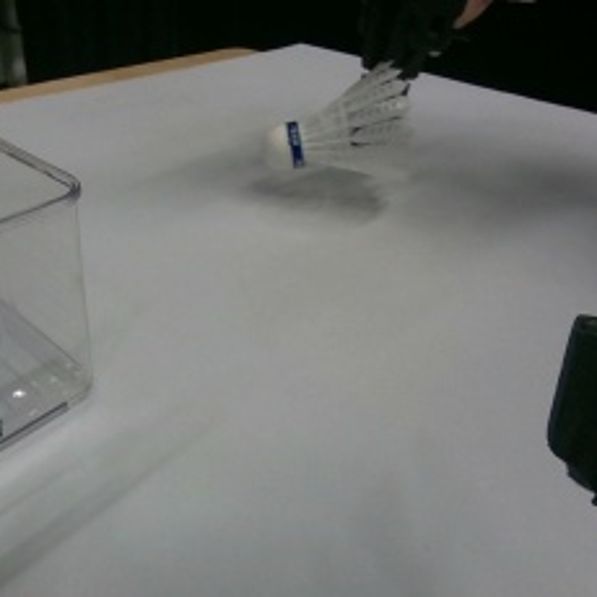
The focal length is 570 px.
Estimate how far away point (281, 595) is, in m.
0.150
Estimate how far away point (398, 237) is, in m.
0.313
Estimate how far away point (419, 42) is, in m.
0.292
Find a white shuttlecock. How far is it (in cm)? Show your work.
Pixel: (359, 123)
Endpoints: (282, 168), (407, 93)
Apparent size = √((407 − 282)² + (168 − 93)²) = 146 px
Real size ≈ 7.6 cm
Depth = focal length × real size ÷ apparent size = 570 × 7.6 ÷ 146 = 29.7 cm
